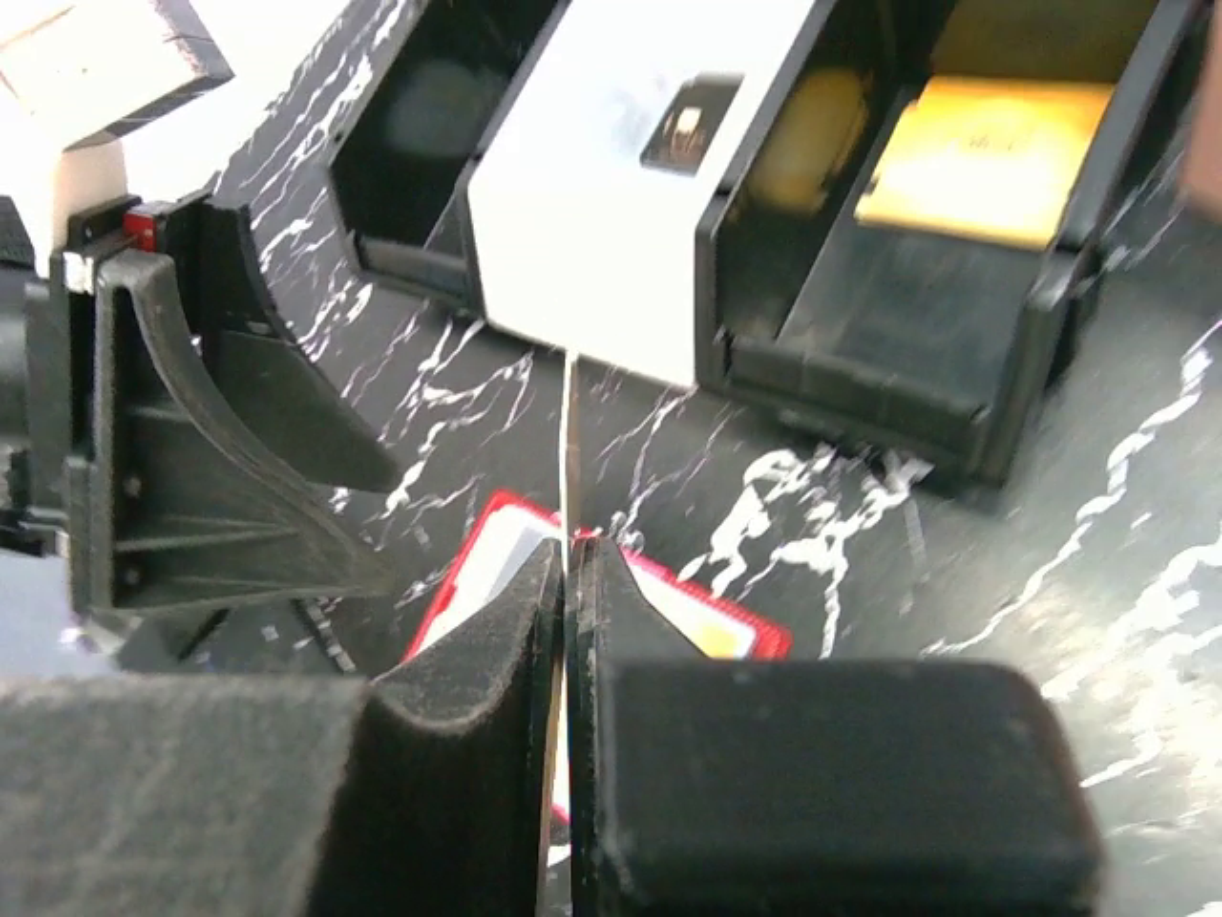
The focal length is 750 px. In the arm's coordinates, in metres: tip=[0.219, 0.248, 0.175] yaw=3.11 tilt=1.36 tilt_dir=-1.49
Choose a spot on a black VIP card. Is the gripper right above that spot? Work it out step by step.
Black VIP card: pixel (684, 132)
Where the gripper would land: (781, 676)
Gap right in the image ≈ -0.014 m
Gap up in the image ≈ 0.267 m
Image right, in the arm's axes = (cos(yaw), sin(yaw)) = (cos(3.11), sin(3.11)) = (-1.000, 0.032)
Image up, in the arm's axes = (-sin(yaw), cos(yaw)) = (-0.032, -1.000)
Move = gap right · image right + gap up · image up = -0.014 · (-1.000, 0.032) + 0.267 · (-0.032, -1.000) = (0.005, -0.267) m
Target = tip + move = (0.219, 0.248) + (0.005, -0.267) = (0.224, -0.019) m
Length of the move = √(0.005² + (-0.267)²) = 0.267 m
Lined up (within 0.02 m)? 0.267 ≥ 0.02, so no
